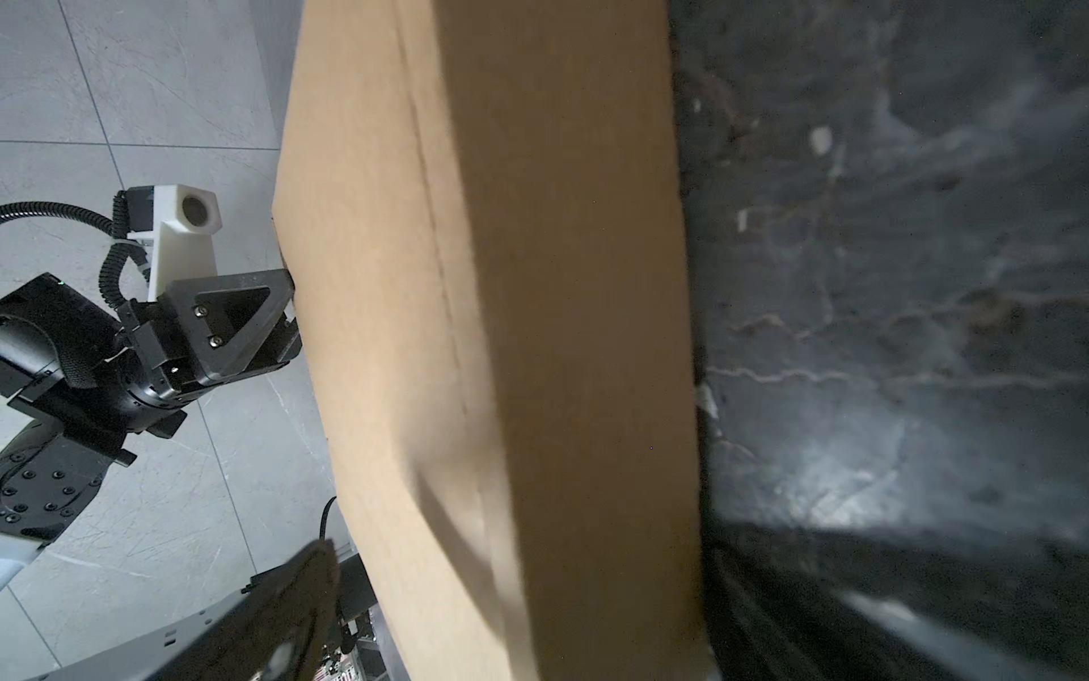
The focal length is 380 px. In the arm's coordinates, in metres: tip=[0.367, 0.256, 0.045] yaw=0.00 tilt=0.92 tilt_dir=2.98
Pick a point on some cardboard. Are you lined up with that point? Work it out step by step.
Cardboard: at (425, 126)
Spot straight below the gripper: (527, 559)
Offset right in the picture: about 0.001 m
Offset up in the picture: about 0.088 m
Picture right, in the arm's axes = (cos(yaw), sin(yaw)) = (cos(0.00), sin(0.00)) = (1.000, 0.000)
Picture up, in the arm's axes = (-sin(yaw), cos(yaw)) = (0.000, 1.000)
Move = offset right * picture right + offset up * picture up = 0.001 * (1.000, 0.000) + 0.088 * (0.000, 1.000) = (0.001, 0.088) m
Goal = tip + move = (0.367, 0.256) + (0.001, 0.088) = (0.368, 0.344) m
Distance to move = sqrt(0.001^2 + 0.088^2) = 0.088 m
Lined up (within 0.02 m)? 0.088 >= 0.02, so no
